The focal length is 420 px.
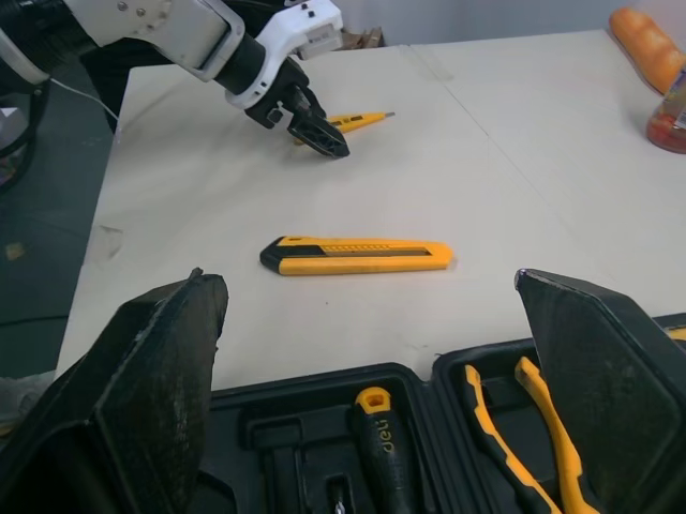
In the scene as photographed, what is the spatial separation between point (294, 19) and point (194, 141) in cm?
16.0

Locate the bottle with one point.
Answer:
(671, 119)

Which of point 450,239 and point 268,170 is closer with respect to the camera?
point 450,239

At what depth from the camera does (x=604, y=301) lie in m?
0.07

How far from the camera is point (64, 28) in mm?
292

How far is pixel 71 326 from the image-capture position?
28.0 cm

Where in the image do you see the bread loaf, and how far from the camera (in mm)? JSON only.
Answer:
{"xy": [647, 38], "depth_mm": 566}

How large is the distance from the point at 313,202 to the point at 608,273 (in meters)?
0.24

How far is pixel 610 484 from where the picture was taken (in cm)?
6.7

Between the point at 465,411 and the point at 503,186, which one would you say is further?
the point at 503,186

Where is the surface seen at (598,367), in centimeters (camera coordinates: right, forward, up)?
(4.2, 6.9, -1.8)

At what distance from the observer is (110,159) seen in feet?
1.36

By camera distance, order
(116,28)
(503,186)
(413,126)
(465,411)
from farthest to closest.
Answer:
1. (413,126)
2. (503,186)
3. (116,28)
4. (465,411)

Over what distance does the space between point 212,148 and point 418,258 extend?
0.25 meters

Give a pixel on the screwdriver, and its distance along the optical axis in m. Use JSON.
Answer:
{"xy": [372, 433], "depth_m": 0.209}

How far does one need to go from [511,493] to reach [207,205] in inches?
11.94

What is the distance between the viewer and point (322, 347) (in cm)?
26.6

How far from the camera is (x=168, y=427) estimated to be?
65 mm

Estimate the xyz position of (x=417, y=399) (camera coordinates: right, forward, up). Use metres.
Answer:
(0.038, 0.219, -0.074)

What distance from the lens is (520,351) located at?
0.24 m
